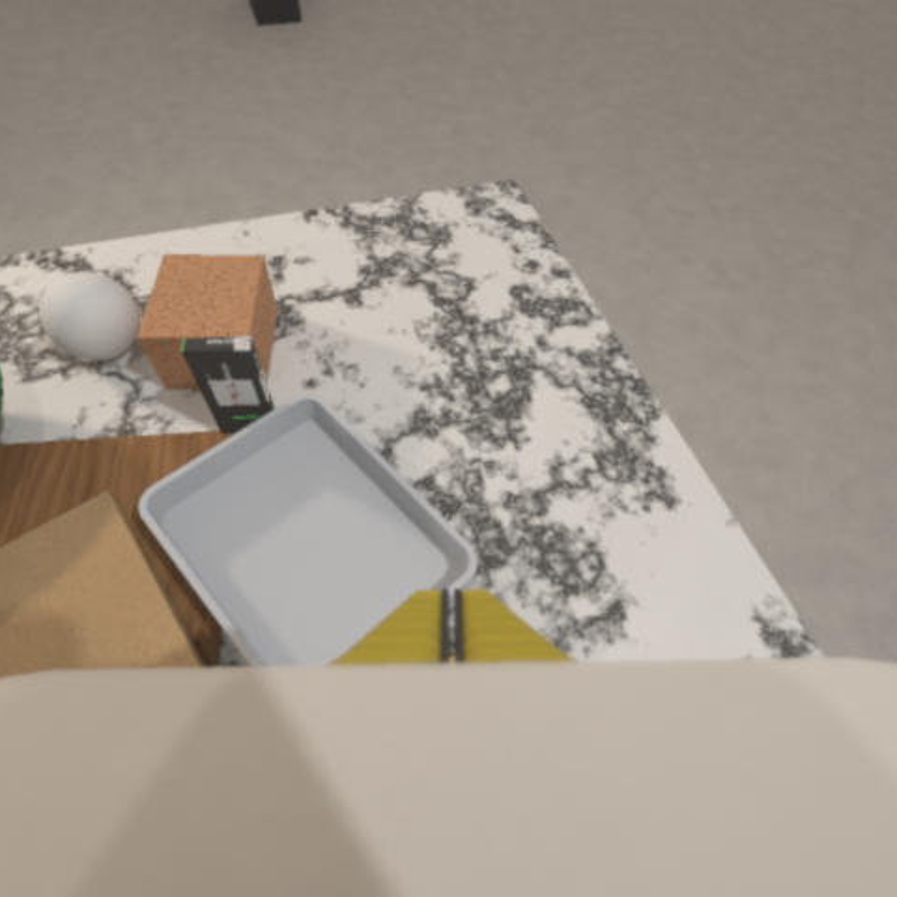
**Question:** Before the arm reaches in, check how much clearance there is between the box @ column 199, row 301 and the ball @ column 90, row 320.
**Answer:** 0.016 m

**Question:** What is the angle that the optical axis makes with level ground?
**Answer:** 57°

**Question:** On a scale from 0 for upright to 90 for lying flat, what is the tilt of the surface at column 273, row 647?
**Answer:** 90°

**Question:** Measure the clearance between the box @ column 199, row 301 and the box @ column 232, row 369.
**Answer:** 0.024 m

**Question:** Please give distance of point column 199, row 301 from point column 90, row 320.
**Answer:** 0.060 m

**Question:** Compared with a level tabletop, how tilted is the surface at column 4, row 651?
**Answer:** 9°

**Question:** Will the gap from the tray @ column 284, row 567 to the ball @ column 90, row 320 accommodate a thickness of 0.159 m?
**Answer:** nope

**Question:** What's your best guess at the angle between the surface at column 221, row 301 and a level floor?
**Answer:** 0°

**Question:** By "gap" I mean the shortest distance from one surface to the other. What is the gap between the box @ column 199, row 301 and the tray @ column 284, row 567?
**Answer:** 0.035 m

